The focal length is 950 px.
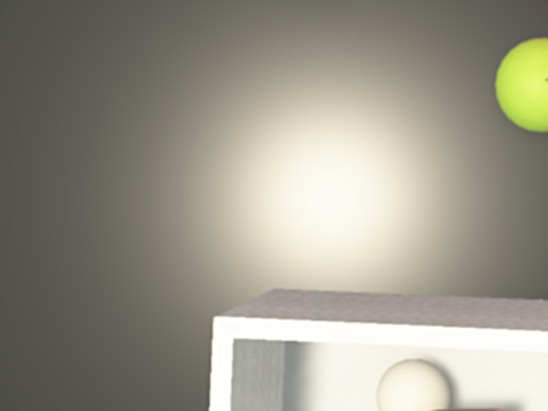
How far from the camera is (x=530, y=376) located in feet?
2.858

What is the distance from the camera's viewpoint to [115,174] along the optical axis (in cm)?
94.9

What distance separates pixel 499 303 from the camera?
2.741 feet

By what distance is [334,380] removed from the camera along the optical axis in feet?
2.974

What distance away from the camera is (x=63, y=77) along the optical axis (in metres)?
0.959

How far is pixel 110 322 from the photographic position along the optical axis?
0.951m

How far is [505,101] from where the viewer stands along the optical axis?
2.694ft

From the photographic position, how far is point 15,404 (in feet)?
3.181
